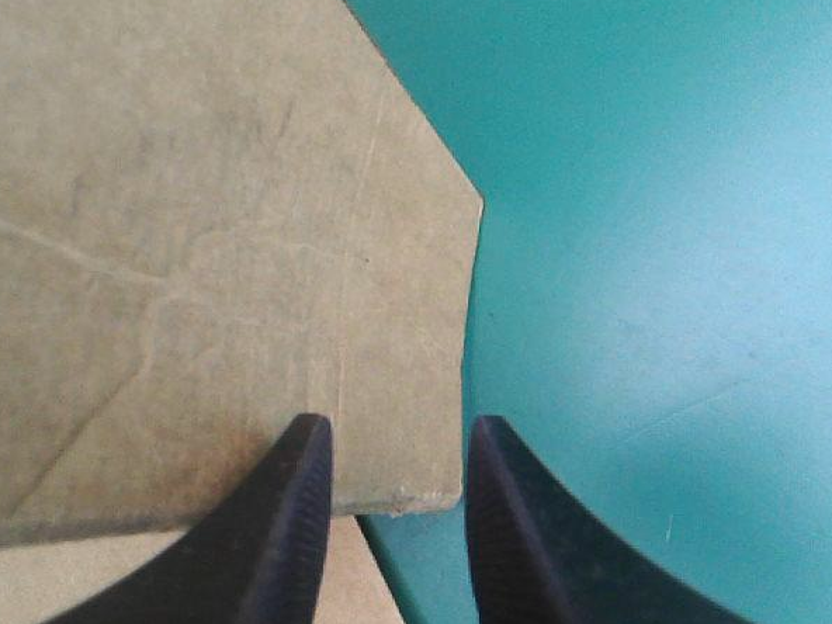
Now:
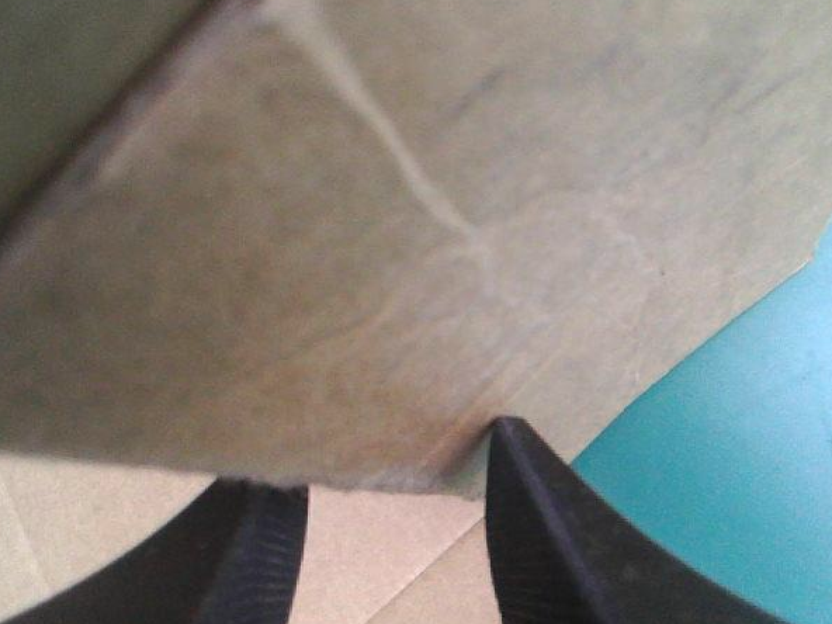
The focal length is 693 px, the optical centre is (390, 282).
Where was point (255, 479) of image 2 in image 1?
on the gripper
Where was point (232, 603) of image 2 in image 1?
on the gripper
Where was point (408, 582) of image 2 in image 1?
hidden
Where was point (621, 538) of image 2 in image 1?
on the gripper
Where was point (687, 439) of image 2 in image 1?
hidden
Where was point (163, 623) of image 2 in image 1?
on the gripper
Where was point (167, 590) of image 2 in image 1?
on the gripper
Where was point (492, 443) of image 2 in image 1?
on the gripper
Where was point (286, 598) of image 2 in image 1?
on the gripper
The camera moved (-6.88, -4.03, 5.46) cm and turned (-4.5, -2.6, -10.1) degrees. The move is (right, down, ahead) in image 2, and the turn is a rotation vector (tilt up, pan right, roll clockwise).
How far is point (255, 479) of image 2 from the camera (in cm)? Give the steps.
In image 1: it moves with the camera, so can't triangulate
Depth by eye ≈ 8.8 cm
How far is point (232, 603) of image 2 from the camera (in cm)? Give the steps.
In image 1: it moves with the camera, so can't triangulate
Depth by eye ≈ 7.0 cm
